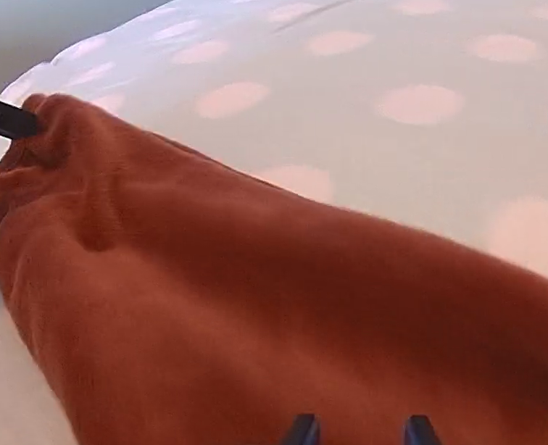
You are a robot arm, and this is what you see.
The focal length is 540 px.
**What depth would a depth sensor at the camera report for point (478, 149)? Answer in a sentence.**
Point (478, 149) is at a depth of 14.8in.

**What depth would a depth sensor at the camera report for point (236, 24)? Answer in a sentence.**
Point (236, 24) is at a depth of 29.5in.

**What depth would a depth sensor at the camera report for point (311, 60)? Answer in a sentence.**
Point (311, 60) is at a depth of 22.4in.

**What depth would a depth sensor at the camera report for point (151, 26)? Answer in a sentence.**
Point (151, 26) is at a depth of 35.1in.

